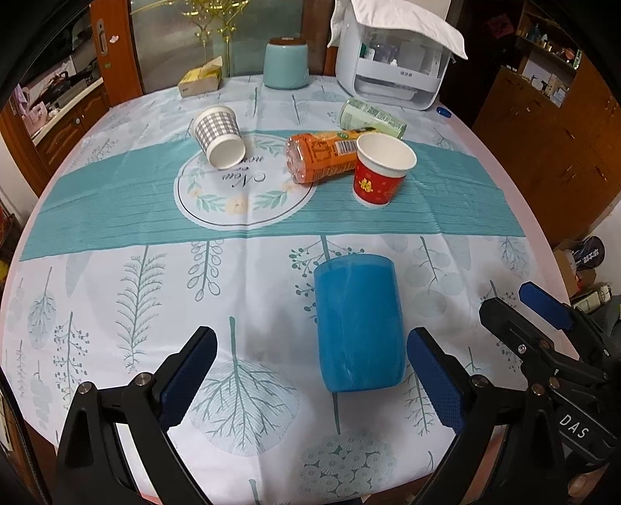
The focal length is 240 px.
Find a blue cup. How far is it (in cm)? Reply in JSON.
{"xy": [357, 322], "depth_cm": 16.3}
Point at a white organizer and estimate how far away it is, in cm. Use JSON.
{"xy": [392, 66], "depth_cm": 36.3}
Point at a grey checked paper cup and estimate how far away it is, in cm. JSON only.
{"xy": [219, 136], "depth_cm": 25.7}
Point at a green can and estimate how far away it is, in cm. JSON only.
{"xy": [371, 119], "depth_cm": 32.0}
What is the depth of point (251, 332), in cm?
20.1
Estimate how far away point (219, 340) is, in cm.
19.5
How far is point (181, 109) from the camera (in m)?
0.40
